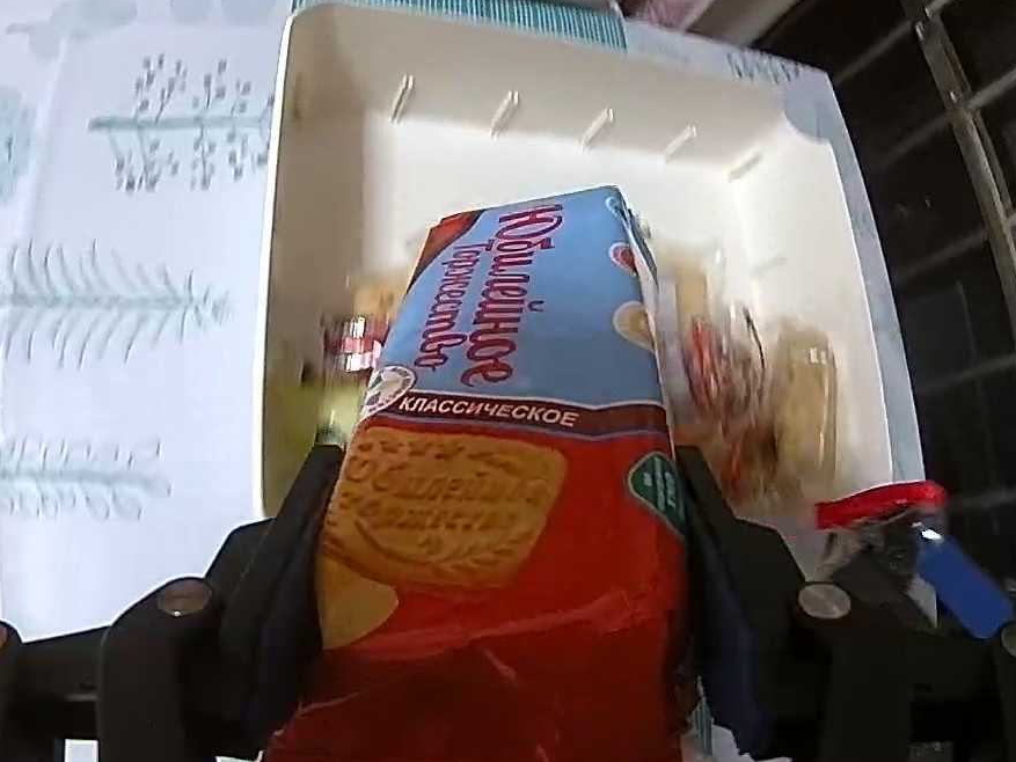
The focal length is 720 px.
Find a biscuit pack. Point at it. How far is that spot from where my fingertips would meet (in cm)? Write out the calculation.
Where the fingertips would meet: at (495, 470), depth ≈ 13.1 cm
Biscuit pack: at (502, 546), depth ≈ 8.9 cm
Forward = object depth - fingertip depth = 8.9 - 13.1 = -4.2 cm
Right of the fingertips ≈ 0.1 cm
Down from the fingertips ≈ -0.1 cm
Total distance = √(forward² + right² + down²) = √((-4.2)² + 0.1² + (-0.1)²) = 4.2 cm
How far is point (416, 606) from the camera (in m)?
0.083
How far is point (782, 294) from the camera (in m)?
0.429
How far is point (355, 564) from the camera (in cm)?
8.8
